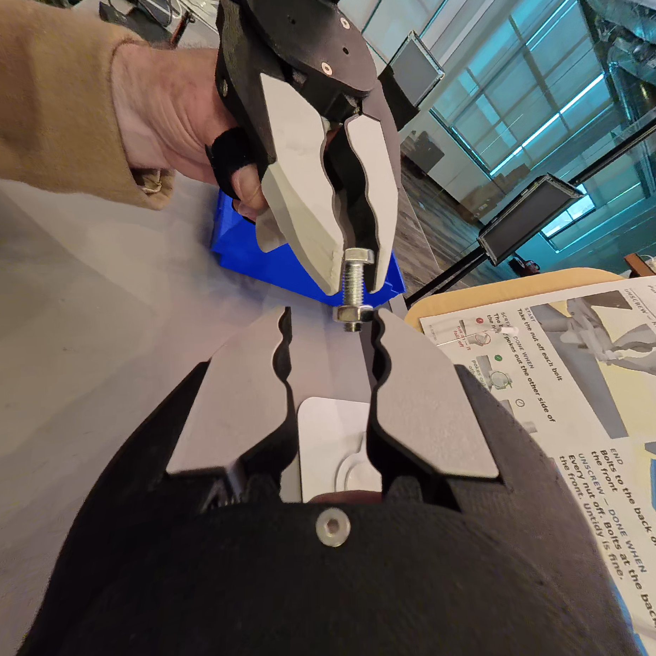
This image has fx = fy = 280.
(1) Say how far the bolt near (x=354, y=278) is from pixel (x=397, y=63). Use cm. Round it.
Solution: 191
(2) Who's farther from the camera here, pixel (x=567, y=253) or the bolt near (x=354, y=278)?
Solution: pixel (x=567, y=253)
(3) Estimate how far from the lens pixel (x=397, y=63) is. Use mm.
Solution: 1450
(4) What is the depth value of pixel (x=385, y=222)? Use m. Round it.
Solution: 0.14
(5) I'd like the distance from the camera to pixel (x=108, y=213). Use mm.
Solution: 335
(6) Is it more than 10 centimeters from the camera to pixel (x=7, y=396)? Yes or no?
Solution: Yes
